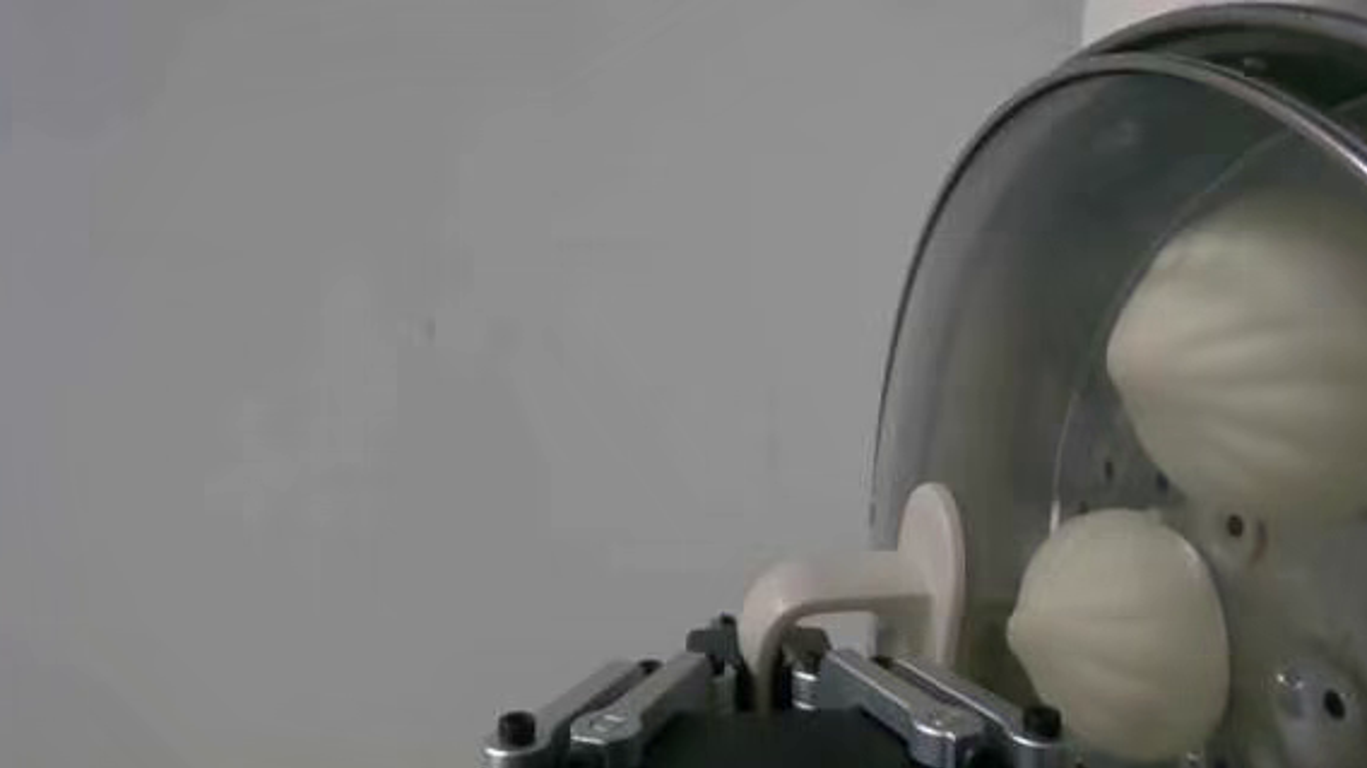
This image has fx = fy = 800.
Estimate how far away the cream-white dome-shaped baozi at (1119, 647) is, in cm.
24.7
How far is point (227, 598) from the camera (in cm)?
50.1
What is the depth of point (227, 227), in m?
0.489
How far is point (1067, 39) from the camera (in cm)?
51.0
